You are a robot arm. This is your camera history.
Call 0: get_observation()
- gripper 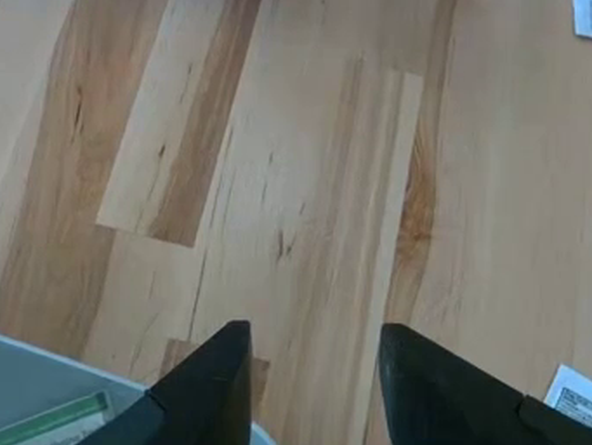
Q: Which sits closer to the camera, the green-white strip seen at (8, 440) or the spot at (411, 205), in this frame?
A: the green-white strip seen at (8, 440)
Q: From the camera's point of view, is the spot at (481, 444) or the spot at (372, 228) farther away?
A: the spot at (372, 228)
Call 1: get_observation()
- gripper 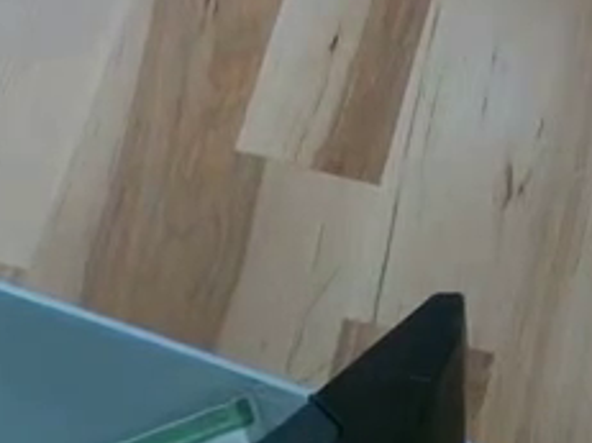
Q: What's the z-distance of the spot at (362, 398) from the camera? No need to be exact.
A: 76 mm
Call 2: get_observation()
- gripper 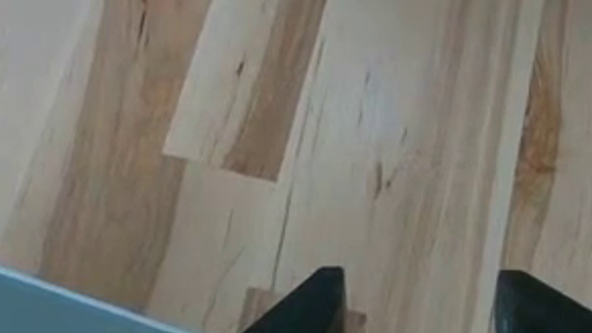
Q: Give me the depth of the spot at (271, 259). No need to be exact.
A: 239 mm
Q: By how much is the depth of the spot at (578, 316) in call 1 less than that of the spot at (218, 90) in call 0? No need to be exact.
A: 41 mm
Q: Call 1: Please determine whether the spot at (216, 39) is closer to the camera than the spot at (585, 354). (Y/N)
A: N
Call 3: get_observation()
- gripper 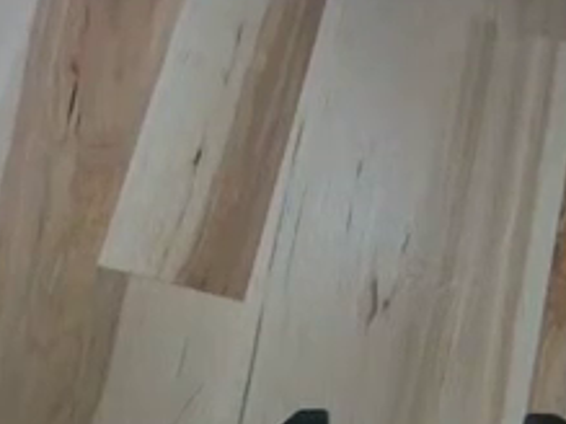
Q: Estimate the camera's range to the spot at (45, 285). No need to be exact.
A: 247 mm
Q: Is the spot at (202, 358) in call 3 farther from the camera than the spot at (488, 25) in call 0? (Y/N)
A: N
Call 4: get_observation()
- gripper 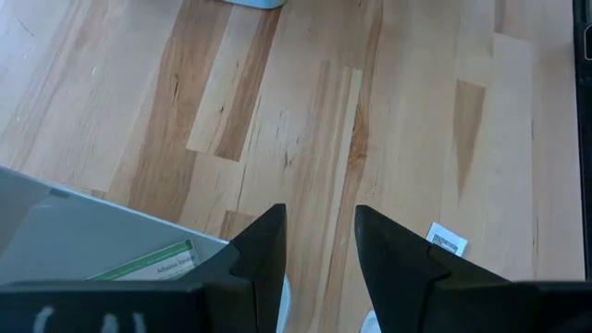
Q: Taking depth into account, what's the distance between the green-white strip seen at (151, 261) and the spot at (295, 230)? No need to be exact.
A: 107 mm
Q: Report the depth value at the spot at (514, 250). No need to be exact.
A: 256 mm
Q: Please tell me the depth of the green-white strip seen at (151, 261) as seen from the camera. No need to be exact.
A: 212 mm
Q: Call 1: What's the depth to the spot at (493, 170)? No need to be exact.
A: 242 mm
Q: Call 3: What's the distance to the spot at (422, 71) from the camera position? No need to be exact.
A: 274 mm
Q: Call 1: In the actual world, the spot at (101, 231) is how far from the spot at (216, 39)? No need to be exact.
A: 66 mm
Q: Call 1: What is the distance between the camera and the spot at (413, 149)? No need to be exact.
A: 247 mm
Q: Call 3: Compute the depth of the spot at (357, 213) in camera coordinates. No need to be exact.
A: 256 mm
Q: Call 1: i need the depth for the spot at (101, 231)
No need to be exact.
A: 254 mm
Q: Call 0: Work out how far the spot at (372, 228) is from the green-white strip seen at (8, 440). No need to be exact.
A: 176 mm
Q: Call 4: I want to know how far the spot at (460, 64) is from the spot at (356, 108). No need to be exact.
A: 122 mm
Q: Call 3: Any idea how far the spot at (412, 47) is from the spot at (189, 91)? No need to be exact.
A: 73 mm
